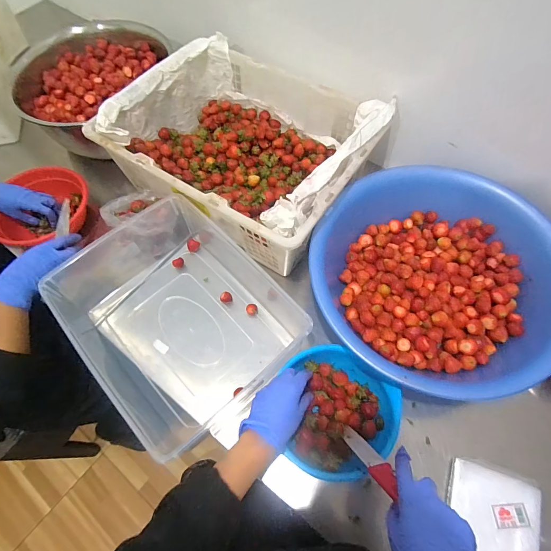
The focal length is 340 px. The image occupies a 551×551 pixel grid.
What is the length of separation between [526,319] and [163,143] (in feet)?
2.585

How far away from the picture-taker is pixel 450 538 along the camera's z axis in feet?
1.008

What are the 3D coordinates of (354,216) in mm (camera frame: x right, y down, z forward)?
(153, -111, 662)

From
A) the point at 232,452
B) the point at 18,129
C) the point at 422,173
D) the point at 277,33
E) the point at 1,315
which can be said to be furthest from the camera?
the point at 277,33

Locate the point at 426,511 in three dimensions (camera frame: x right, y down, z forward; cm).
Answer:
(15.3, 23.9, 32.7)

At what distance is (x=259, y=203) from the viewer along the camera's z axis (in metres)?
0.646

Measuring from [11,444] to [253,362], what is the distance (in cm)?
69.8

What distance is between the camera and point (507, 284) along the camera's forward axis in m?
0.583

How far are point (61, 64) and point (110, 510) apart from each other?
135.8 centimetres

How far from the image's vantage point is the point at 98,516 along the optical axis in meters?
1.132

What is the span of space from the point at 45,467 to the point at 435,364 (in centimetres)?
137.3

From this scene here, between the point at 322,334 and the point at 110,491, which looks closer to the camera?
the point at 322,334

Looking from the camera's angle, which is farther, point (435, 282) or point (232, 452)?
point (435, 282)

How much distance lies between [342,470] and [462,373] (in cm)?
24.8

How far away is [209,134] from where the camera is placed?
813mm

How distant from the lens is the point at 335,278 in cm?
62.7

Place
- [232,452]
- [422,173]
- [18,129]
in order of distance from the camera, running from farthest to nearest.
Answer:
[18,129], [422,173], [232,452]

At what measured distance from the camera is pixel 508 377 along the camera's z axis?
1.592 feet

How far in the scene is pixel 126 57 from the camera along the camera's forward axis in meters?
0.912

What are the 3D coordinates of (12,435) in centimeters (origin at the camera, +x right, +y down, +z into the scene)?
(-64.1, 39.4, 81.5)

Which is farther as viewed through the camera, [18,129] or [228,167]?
[18,129]

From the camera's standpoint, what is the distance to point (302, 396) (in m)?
0.460

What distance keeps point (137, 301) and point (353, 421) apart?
448mm
